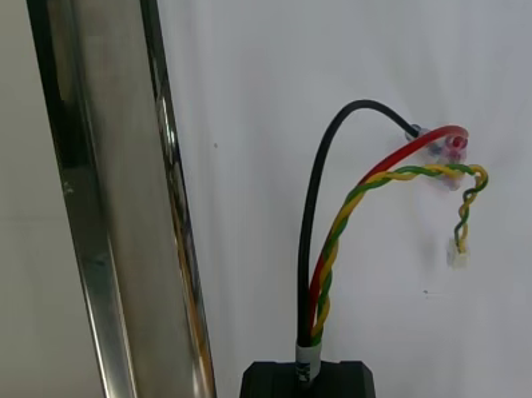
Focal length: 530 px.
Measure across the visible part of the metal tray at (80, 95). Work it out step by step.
Actual size ≈ 3.5 cm
Edge pixels: (53, 129), (172, 110)
Apparent size = √((172 − 53)² + (129 − 110)²) = 121 px
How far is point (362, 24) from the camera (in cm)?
14.9
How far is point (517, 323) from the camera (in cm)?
16.5
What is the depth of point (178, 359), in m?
0.173
